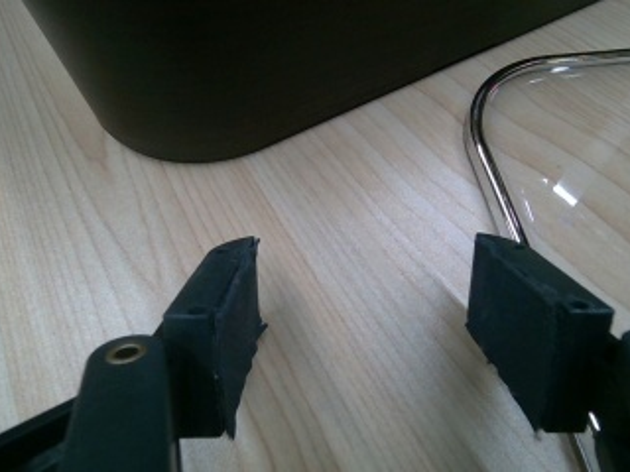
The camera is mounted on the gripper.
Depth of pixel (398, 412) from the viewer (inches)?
3.8
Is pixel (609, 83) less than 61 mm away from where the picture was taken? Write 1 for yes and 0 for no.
0
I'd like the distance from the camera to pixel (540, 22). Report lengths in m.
0.163
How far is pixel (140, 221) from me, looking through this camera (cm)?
12.6
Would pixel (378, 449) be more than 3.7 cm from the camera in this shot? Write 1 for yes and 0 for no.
1
